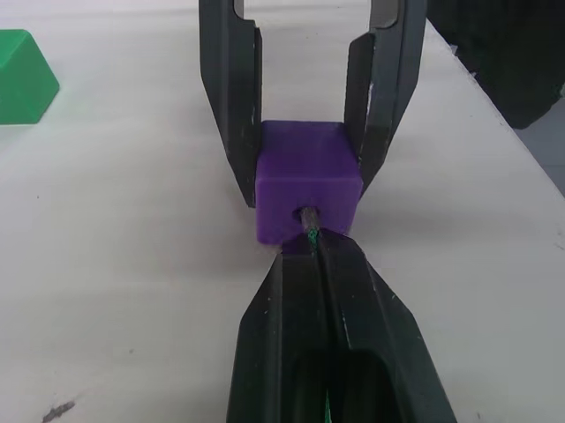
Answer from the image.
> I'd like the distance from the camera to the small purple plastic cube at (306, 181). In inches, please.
About 3.6 inches.
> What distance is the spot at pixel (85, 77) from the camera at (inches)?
About 7.0 inches.
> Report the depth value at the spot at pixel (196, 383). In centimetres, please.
About 8.7 centimetres.
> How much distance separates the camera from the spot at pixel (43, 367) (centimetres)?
About 9.0 centimetres.
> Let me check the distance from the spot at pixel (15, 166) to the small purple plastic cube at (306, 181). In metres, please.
About 0.122 metres.
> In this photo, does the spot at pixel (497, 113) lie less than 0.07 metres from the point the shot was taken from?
No.
